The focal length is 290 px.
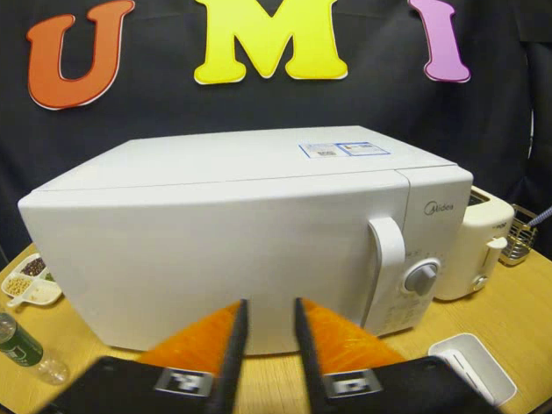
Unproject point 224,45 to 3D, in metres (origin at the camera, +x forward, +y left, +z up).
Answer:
(0.486, 0.111, 0.379)

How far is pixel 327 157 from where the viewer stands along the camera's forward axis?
0.776ft

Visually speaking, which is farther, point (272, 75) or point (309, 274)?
point (272, 75)

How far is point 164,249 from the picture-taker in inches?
7.25

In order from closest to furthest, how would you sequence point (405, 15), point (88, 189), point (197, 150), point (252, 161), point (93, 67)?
point (88, 189) → point (252, 161) → point (197, 150) → point (93, 67) → point (405, 15)

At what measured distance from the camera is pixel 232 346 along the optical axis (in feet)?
0.34

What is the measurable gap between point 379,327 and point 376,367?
22.0cm

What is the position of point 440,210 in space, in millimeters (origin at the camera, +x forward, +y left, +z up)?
(196, -131, -6)

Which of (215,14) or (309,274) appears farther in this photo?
(215,14)

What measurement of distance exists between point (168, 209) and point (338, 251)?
12.4 centimetres

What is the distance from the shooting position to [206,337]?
10.9 centimetres

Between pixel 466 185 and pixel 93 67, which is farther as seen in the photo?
pixel 93 67

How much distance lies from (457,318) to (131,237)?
40.0 cm

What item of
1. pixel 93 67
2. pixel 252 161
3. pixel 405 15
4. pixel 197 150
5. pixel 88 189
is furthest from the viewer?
pixel 405 15

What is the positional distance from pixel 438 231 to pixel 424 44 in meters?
0.62

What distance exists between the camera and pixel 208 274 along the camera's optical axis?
0.20 meters

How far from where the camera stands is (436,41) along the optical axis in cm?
51.2

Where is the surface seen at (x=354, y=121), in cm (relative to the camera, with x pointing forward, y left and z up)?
(59.4, -18.1, 21.9)

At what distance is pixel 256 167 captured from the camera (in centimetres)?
21.6

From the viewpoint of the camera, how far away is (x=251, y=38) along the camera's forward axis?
488 millimetres

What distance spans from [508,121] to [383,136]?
0.66 m

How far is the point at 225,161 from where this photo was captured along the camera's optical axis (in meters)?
0.23

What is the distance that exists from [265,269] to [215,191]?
0.250ft
